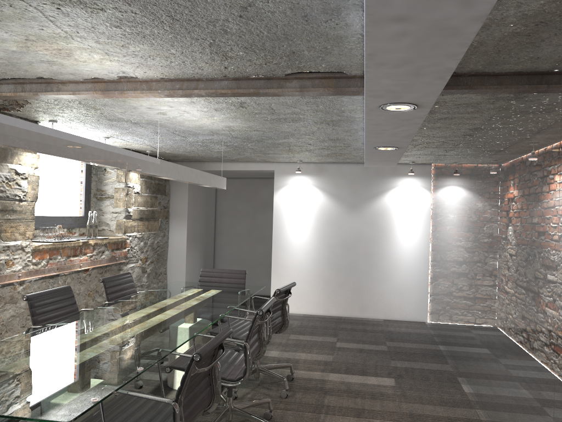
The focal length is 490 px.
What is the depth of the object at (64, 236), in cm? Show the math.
Edges: (54, 237), (71, 235)
True size: about 17.2 cm
Apparent size = sqrt((71 - 54)^2 + (237 - 235)^2) = 17 px
Depth = focal length * true size / apparent size = 490 * 17.2 / 17 = 495.8 cm
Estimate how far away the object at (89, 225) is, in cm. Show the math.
Edges: (90, 210), (89, 237)
True size: about 29.2 cm
Apparent size = sqrt((90 - 89)^2 + (237 - 210)^2) = 27 px
Depth = focal length * true size / apparent size = 490 * 29.2 / 27 = 529.9 cm
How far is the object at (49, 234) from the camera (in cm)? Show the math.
Edges: (39, 234), (62, 232)
True size: about 22.1 cm
Apparent size = sqrt((62 - 39)^2 + (234 - 232)^2) = 23 px
Depth = focal length * true size / apparent size = 490 * 22.1 / 23 = 470.8 cm
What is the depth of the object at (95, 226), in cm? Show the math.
Edges: (95, 210), (95, 238)
True size: about 30.0 cm
Apparent size = 238 - 210 = 28 px
Depth = focal length * true size / apparent size = 490 * 30.0 / 28 = 525.0 cm
